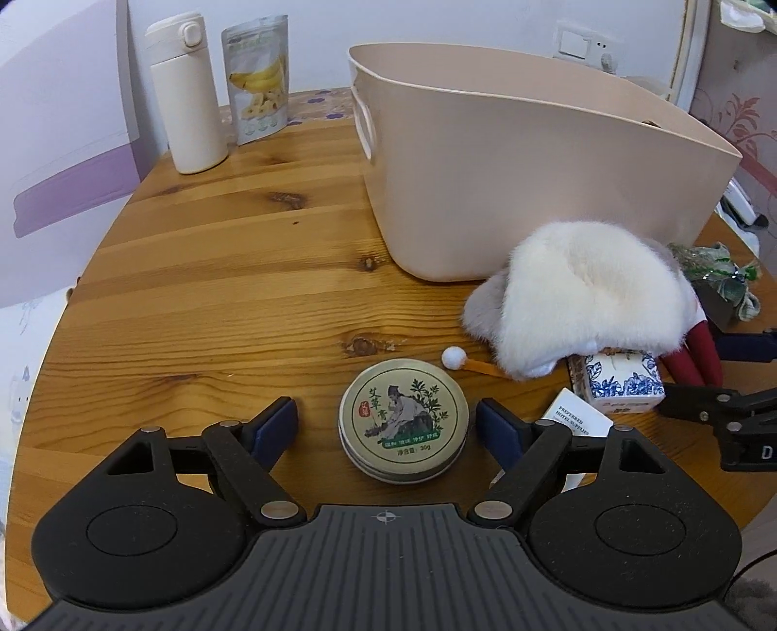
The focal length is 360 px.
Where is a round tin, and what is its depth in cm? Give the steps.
Location: (403, 412)
Edges: (338, 421), (468, 421)
Size in pixels = 468 - 338 = 130 px
Real size: about 5.2 cm
Depth = focal length * real size / size in pixels = 360 * 5.2 / 130 = 14.4 cm
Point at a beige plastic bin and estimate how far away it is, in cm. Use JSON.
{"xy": [484, 145], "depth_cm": 13.7}
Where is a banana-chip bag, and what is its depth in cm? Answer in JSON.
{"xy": [255, 47], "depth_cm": 30.7}
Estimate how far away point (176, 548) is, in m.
0.045
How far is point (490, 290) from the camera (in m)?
0.174
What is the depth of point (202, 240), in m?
0.255
